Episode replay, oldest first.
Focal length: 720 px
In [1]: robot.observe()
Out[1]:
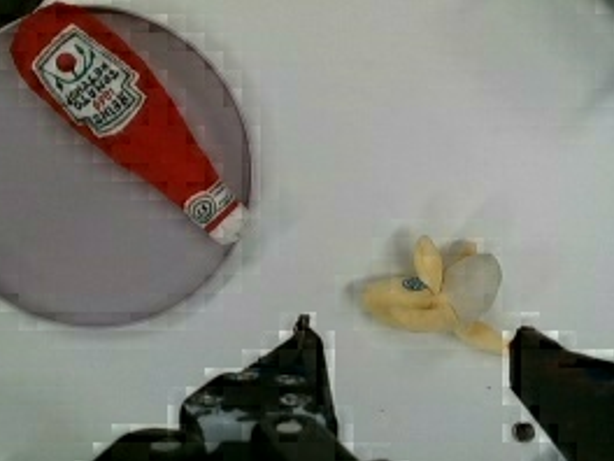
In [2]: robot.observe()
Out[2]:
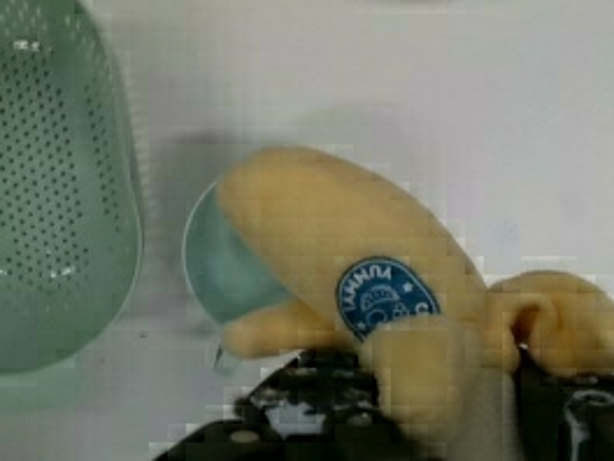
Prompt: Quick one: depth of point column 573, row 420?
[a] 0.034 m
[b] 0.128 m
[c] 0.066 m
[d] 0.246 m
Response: [b]

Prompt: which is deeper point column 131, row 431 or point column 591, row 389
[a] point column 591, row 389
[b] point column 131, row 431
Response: [b]

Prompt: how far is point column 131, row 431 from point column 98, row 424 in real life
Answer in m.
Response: 0.020 m

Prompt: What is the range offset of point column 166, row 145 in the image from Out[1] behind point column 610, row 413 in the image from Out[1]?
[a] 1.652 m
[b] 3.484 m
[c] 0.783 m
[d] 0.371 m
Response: [d]

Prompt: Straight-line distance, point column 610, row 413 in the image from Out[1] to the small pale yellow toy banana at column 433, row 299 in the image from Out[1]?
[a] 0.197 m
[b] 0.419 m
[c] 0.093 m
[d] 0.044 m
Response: [b]

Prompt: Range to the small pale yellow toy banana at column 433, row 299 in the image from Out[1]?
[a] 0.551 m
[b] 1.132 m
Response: [a]

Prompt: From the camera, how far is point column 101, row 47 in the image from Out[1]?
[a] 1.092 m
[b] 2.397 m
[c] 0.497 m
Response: [c]

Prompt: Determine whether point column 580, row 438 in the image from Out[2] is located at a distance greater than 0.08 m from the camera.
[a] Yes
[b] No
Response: [a]

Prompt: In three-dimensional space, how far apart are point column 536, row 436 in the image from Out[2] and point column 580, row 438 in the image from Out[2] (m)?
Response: 0.016 m

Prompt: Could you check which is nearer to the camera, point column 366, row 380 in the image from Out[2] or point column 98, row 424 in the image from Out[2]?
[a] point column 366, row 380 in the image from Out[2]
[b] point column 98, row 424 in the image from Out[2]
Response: [a]

